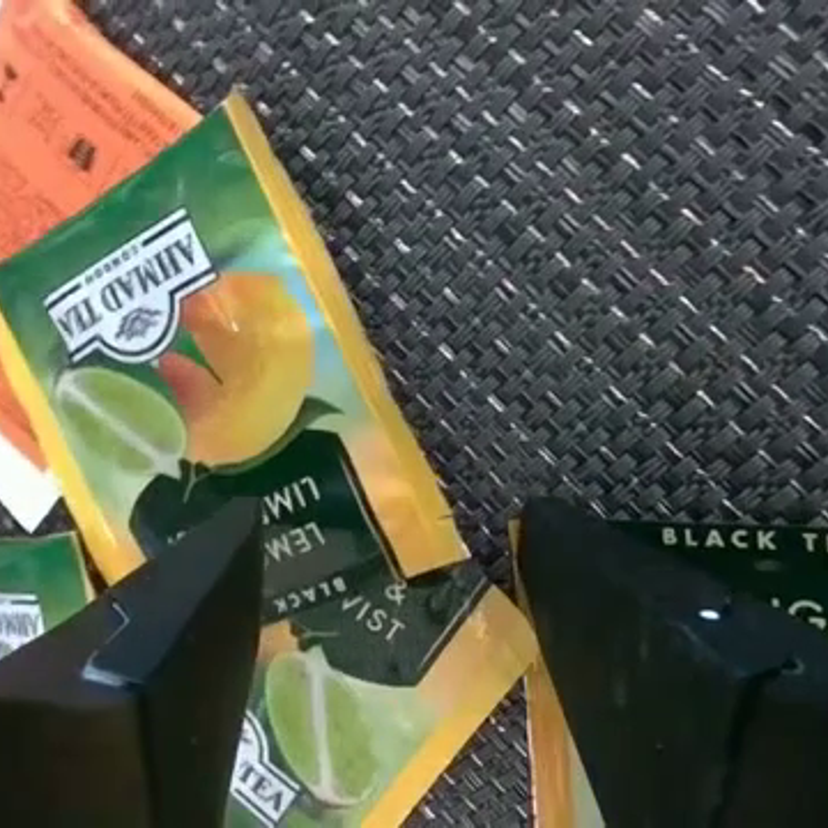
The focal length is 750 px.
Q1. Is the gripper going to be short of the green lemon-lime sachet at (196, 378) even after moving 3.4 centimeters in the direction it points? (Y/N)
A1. N

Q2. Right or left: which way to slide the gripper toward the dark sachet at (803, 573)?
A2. Right

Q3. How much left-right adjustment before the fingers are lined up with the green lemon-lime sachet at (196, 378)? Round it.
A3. Left 0.03 meters

